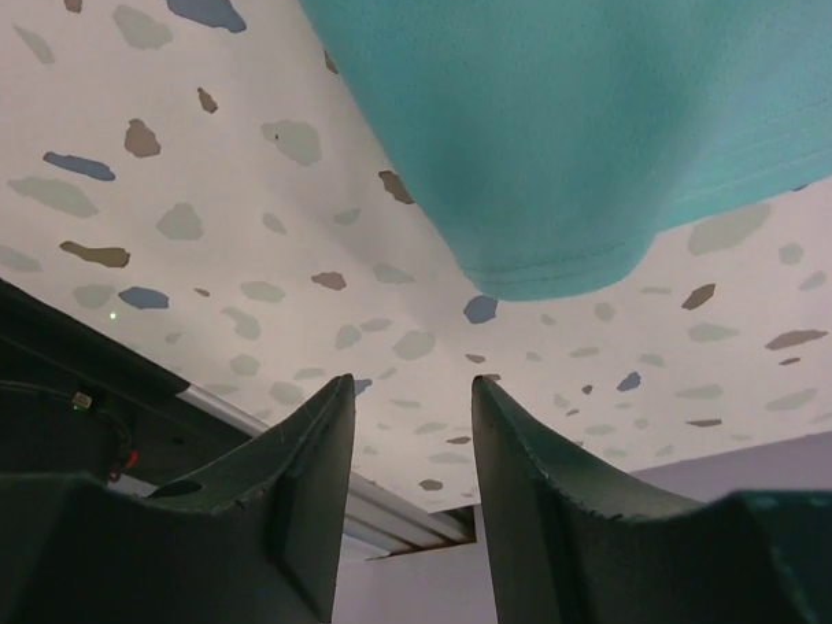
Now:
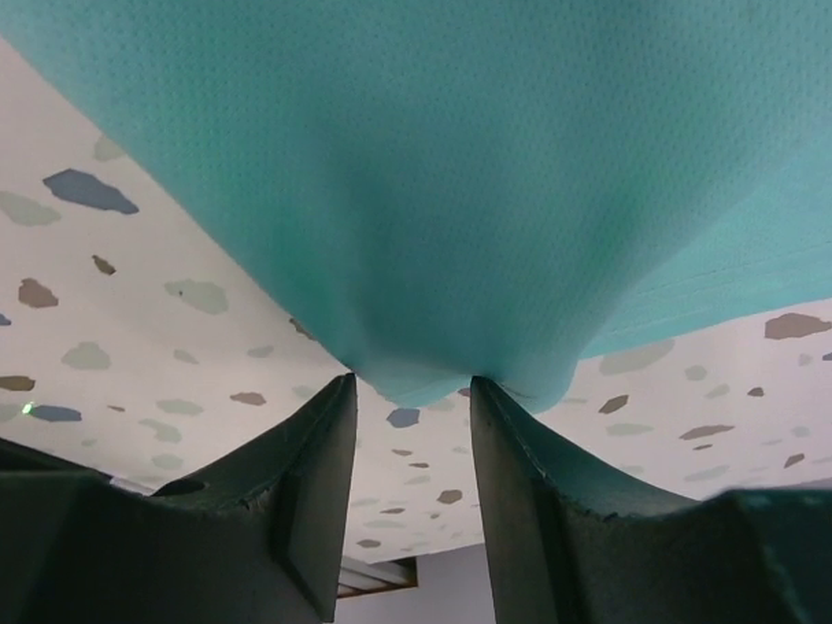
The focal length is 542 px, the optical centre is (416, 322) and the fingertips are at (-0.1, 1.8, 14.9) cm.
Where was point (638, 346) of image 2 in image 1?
[732, 210]
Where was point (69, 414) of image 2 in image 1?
[157, 300]
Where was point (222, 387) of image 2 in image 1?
[306, 265]
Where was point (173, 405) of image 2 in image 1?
[256, 288]
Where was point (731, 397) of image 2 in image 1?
[827, 289]
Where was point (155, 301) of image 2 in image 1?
[251, 148]
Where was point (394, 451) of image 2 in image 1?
[467, 357]
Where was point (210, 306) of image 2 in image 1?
[303, 155]
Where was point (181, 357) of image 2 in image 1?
[270, 224]
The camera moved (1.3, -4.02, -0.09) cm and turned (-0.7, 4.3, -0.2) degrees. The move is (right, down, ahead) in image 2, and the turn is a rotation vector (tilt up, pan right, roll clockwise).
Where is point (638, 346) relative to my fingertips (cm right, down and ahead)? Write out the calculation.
Match in image 1: (732, 210)
Lens distortion: small
Corrected for the turn = (732, 210) rotated by (0.7, -4.3, 0.2) degrees = (681, 209)
Disparity in y = 209 - 346 = -137 px
Pixels from centre = 209 - 322 = -113 px
Depth = (focal length * move down - pixels from centre * move ahead) / disparity = (542 * (-4.02) - (-113) * (-0.09)) / (-137) = (-2178.84 - 10.17) / (-137) = -2189.01 / (-137) = 16.0 cm
Right of the camera = (x - centre x) * depth / focal length = (638 - 416) * 16.0 / 542 = 6.6 cm
Down from the camera = (y - centre y) * depth / focal length = (346 - 322) * 16.0 / 542 = 0.7 cm
Offset = (right, down, depth) - fingertips = (6.6, 0.7, 16.0) - (-0.1, 1.8, 14.9) = (6.7, -1.1, 1.1) cm
Between the fingers? no
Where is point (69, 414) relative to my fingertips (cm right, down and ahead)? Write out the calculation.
Match in image 1: (157, 300)
Lens distortion: small
Corrected for the turn = (157, 300) rotated by (0.7, -4.3, 0.2) degrees = (105, 291)
Disparity in y = 291 - 414 = -123 px
Pixels from centre = 291 - 322 = -31 px
Depth = (focal length * move down - pixels from centre * move ahead) / disparity = (542 * (-4.02) - (-31) * (-0.09)) / (-123) = (-2178.84 - 2.79) / (-123) = -2181.63 / (-123) = 17.7 cm
Right of the camera ~ -11.5 cm
Down from the camera ~ 3.1 cm
Offset = (right, down, depth) - fingertips = (-11.5, 3.1, 17.7) - (-0.1, 1.8, 14.9) = (-11.4, 1.3, 2.8) cm
Between the fingers? no
